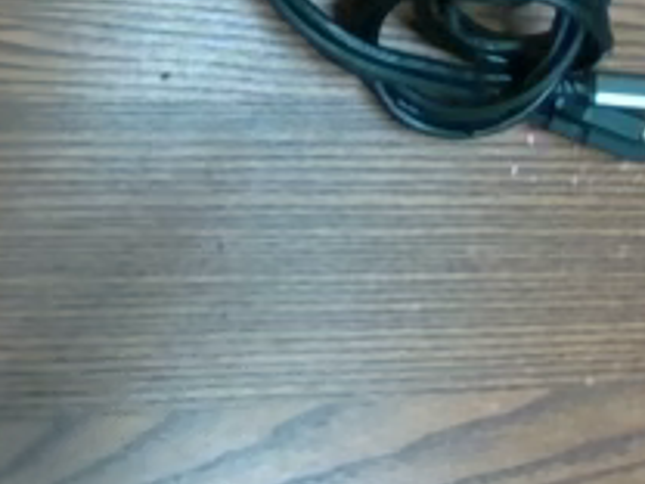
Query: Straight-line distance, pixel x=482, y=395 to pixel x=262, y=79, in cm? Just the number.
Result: 12.0
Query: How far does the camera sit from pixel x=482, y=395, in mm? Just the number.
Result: 322
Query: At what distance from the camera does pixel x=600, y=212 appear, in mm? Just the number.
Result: 320
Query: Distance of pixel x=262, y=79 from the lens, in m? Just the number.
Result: 0.286
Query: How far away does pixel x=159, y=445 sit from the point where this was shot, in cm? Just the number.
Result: 30.0
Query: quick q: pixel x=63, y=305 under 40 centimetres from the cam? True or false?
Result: true
